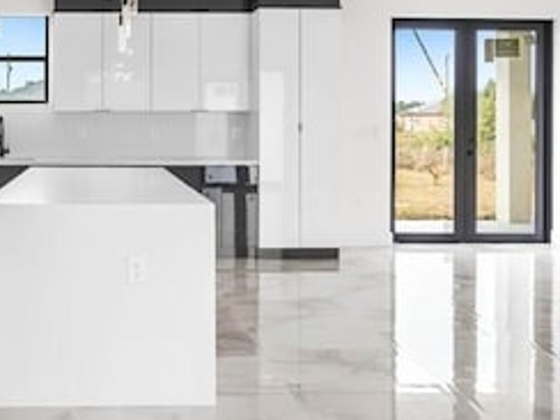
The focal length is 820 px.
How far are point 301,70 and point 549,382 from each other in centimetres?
358

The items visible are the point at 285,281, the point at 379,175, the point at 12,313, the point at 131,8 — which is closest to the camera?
the point at 12,313

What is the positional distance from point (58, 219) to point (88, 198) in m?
0.26

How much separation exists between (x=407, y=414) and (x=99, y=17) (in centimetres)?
461

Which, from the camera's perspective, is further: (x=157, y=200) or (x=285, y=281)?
(x=285, y=281)

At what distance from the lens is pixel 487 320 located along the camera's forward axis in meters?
5.33

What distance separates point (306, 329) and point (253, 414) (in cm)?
146

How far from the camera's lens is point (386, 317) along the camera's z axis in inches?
206

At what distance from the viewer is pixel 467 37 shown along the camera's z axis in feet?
27.0

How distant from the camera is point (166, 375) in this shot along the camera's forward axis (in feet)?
11.1

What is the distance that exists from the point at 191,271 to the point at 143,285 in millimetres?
203

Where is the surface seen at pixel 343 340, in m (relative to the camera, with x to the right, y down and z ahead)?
(0.31, 0.69, 4.64)

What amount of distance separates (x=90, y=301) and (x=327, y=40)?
14.1ft

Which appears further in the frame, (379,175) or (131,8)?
(379,175)

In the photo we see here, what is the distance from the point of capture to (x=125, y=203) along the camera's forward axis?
10.9ft

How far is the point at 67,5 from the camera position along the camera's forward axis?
22.3 ft

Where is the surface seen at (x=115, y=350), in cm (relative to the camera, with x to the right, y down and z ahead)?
(-67, 57, 333)

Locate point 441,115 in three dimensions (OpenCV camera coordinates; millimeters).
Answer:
(1475, -911, 8219)

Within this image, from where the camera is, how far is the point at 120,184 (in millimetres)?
4037

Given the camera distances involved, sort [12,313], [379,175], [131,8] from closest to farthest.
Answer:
[12,313] → [131,8] → [379,175]

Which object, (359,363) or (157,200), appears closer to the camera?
(157,200)

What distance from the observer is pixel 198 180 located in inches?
271

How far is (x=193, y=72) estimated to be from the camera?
23.3 feet
